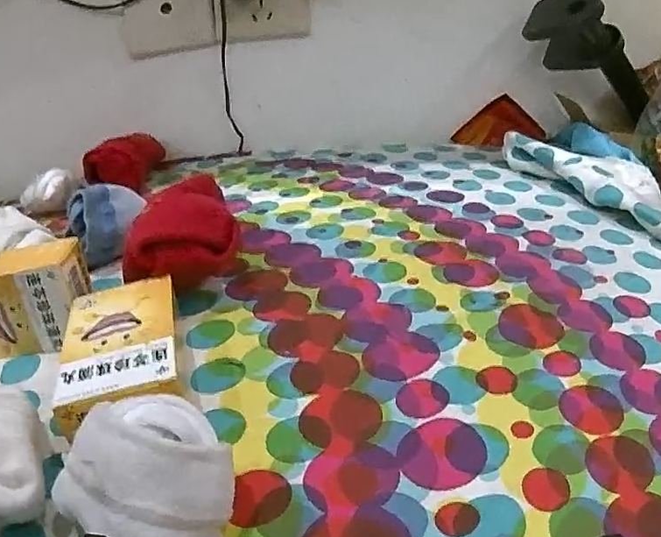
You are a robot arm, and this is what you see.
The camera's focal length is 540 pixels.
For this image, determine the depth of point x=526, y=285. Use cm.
28.2 cm.
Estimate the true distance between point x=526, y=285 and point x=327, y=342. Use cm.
11.6 cm.
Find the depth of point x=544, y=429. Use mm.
190 mm.
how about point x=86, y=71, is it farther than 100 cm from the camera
No.
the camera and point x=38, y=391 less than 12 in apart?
Yes.
